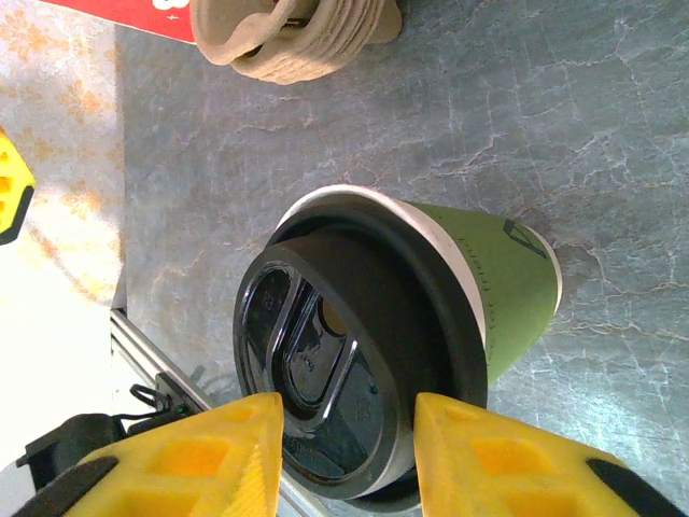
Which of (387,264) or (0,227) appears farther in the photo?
(0,227)

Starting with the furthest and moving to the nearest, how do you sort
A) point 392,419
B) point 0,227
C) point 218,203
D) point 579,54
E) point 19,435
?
point 19,435 → point 218,203 → point 0,227 → point 579,54 → point 392,419

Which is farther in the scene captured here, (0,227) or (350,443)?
(0,227)

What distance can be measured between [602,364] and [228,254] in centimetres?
31.5

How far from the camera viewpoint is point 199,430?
0.073m

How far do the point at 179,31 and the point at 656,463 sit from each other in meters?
0.434

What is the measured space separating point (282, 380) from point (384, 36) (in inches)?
7.49

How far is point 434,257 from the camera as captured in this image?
0.340 feet

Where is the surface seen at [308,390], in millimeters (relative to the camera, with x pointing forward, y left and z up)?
(125, 12, -40)

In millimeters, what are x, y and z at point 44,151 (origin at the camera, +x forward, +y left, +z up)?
(586, 428, 146)

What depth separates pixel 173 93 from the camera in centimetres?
45.2

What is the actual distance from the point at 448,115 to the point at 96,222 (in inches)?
24.46

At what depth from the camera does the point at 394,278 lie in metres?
0.104

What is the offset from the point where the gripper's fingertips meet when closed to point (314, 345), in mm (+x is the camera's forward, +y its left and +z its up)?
(30, 10, 9)

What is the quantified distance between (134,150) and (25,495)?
396mm

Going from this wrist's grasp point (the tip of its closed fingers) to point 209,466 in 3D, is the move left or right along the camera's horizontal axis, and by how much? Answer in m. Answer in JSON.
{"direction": "left", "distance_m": 0.024}

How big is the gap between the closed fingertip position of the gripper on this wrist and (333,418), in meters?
0.024

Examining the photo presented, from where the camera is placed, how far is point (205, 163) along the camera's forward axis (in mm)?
414

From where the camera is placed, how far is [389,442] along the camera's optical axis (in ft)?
0.309

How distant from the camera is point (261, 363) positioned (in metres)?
0.138

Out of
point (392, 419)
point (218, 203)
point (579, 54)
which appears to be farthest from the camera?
point (218, 203)

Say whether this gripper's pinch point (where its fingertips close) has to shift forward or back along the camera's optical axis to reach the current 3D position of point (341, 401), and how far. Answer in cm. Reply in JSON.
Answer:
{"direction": "forward", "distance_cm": 1.9}

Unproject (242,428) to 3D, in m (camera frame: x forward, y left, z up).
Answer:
(0.074, 0.019, -0.030)

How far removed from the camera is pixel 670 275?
160mm

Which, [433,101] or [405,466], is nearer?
[405,466]

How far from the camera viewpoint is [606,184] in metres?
0.172

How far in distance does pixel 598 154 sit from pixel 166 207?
1.474 ft
